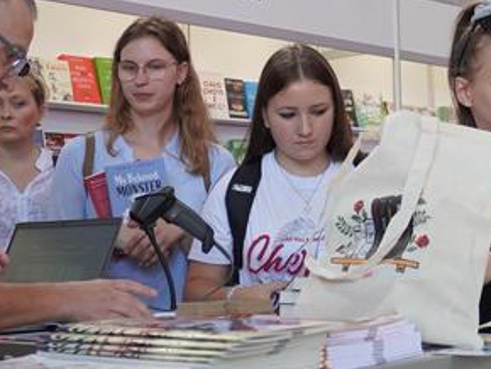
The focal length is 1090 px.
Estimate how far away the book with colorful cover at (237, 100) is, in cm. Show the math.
Opposite edges: (235, 78), (239, 118)
Actual size ≈ 20.7 cm
Size in pixels = sqrt((239 - 235)^2 + (118 - 78)^2) = 40 px
Depth = focal length * actual size / size in pixels = 1090 * 20.7 / 40 = 564.1 cm
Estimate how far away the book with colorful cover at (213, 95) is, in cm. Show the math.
Opposite edges: (210, 72), (217, 118)
Actual size ≈ 23.4 cm
Size in pixels = sqrt((217 - 210)^2 + (118 - 72)^2) = 47 px
Depth = focal length * actual size / size in pixels = 1090 * 23.4 / 47 = 542.7 cm
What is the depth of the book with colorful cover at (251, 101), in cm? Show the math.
Opposite edges: (250, 80), (250, 118)
Actual size ≈ 20.0 cm
Size in pixels = 118 - 80 = 38 px
Depth = focal length * actual size / size in pixels = 1090 * 20.0 / 38 = 573.7 cm
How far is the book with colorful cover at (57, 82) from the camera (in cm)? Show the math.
Opposite edges: (52, 57), (60, 102)
Actual size ≈ 20.3 cm
Size in pixels = sqrt((60 - 52)^2 + (102 - 57)^2) = 46 px
Depth = focal length * actual size / size in pixels = 1090 * 20.3 / 46 = 481.0 cm
